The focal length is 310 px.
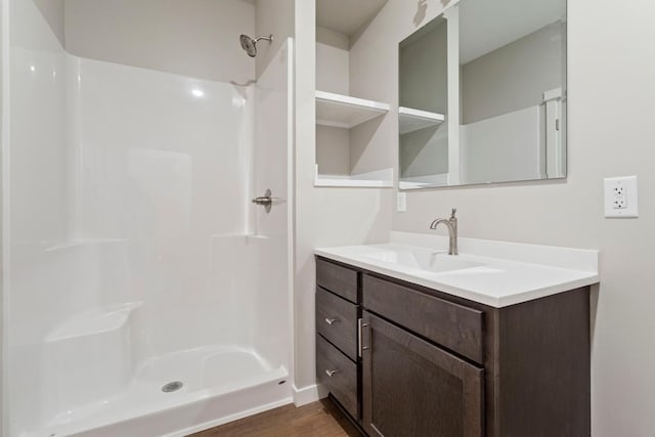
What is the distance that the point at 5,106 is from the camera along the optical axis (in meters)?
1.11

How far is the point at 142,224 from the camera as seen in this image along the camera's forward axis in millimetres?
2004

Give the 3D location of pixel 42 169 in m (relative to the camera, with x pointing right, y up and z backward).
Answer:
(-1.31, 0.23, -1.45)

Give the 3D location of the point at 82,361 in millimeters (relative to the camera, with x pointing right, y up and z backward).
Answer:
(-1176, -687, -1507)

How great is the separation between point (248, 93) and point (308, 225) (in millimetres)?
1245

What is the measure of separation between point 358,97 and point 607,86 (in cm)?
151

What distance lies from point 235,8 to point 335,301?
216 cm

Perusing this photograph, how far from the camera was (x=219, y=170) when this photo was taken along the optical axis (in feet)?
7.32

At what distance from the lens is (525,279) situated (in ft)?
3.05

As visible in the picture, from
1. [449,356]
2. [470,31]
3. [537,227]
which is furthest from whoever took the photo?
[470,31]

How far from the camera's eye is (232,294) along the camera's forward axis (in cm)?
225

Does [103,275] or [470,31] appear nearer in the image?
[470,31]

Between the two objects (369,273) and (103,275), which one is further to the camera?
(103,275)

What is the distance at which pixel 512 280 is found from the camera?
913 millimetres

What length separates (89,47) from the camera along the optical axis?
6.07ft

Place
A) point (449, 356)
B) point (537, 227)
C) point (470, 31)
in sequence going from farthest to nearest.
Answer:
1. point (470, 31)
2. point (537, 227)
3. point (449, 356)

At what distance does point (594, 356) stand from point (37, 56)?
2.49m

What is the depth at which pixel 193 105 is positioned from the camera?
84.2 inches

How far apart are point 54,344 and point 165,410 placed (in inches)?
23.5

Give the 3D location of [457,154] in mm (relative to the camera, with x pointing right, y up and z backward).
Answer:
(623, 308, -1499)

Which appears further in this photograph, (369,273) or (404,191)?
(404,191)

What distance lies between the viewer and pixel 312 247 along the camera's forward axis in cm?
168

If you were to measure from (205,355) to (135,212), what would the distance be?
103 cm
